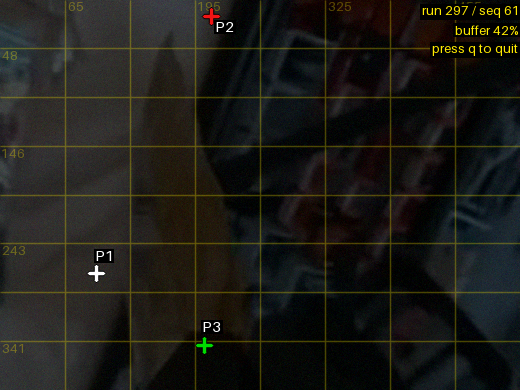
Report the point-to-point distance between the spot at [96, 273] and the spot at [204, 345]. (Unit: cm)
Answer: 46.9
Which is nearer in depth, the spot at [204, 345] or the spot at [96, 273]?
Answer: spot at [204, 345]
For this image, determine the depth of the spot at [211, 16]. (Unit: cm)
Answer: 55.3
